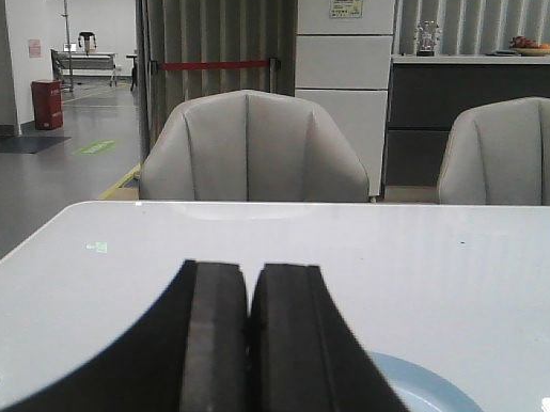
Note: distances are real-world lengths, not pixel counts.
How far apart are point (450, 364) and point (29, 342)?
1.266 feet

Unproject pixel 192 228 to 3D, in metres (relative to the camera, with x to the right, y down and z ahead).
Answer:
(-0.127, 0.035, 0.802)

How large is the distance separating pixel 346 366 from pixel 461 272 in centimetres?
62.2

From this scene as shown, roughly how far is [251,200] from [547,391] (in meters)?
0.84

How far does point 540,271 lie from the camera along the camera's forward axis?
0.67m

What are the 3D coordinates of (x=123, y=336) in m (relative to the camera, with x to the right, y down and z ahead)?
(-0.025, 0.021, 0.085)

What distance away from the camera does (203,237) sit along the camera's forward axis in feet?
2.52

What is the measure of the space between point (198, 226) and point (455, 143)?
57.6cm

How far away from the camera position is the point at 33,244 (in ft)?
2.37

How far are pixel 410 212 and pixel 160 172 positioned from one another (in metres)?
0.51

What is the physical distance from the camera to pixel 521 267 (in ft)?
2.25

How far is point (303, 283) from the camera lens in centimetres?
10.8

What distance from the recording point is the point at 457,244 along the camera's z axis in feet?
2.48

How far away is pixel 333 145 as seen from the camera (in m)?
1.15

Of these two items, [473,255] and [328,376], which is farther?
[473,255]

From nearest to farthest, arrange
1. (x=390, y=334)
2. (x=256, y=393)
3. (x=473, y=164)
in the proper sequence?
(x=256, y=393) → (x=390, y=334) → (x=473, y=164)

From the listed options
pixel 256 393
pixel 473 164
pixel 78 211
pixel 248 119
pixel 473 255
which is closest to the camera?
pixel 256 393

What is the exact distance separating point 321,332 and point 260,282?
2.1 cm

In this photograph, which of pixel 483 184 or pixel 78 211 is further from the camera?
pixel 483 184

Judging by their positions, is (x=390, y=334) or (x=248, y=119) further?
(x=248, y=119)

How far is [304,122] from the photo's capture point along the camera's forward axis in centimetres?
118.5

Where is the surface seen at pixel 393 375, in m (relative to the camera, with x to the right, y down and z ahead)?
(0.098, 0.140, 0.450)

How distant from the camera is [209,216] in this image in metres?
0.86
